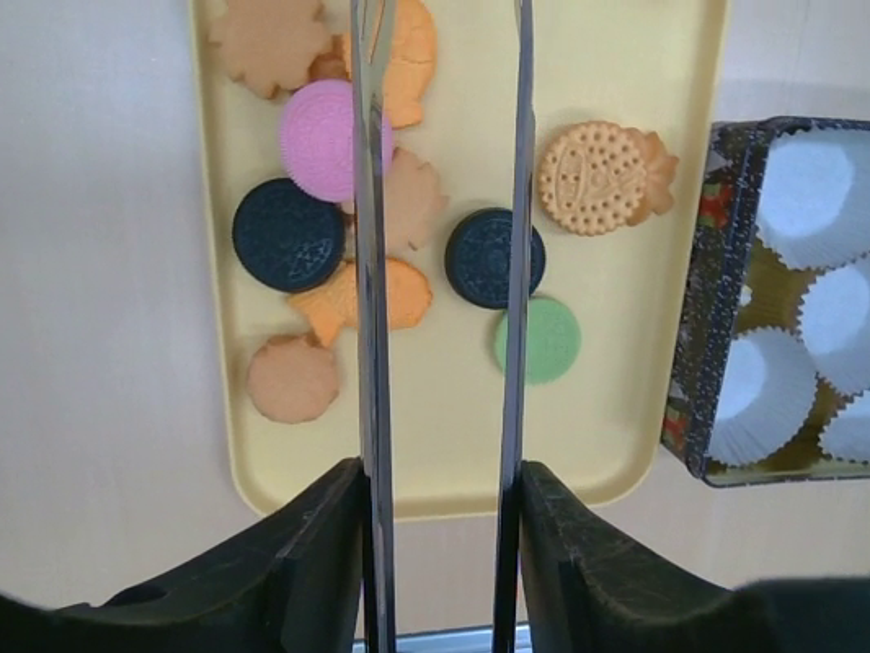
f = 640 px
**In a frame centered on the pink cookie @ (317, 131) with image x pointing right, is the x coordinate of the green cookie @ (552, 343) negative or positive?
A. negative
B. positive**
B

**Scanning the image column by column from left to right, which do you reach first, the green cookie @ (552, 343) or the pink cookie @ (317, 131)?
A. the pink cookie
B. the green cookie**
A

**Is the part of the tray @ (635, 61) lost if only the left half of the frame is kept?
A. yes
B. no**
A

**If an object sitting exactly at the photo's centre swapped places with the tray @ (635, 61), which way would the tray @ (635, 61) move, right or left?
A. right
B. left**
B

